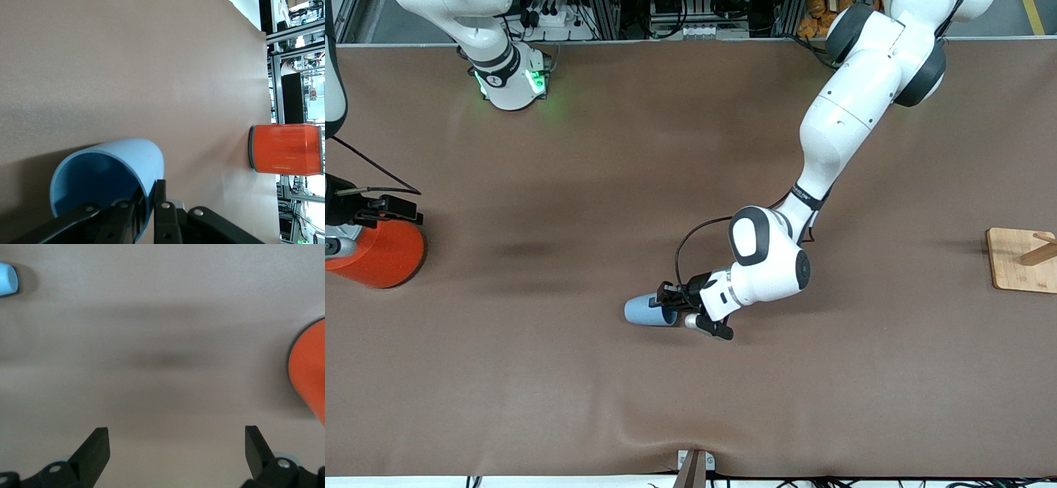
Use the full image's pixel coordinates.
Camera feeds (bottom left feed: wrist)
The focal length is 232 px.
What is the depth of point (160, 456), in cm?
53.8
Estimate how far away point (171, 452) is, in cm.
53.2
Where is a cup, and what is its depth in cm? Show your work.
Position in the image: (6, 278)
Opposite edges: (9, 264), (9, 295)
Apparent span = 295 − 264 = 31 px
True span ≈ 5.8 cm
Depth = focal length × true span / apparent span = 232 × 5.8 / 31 = 43.4 cm
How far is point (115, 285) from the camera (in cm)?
44.4
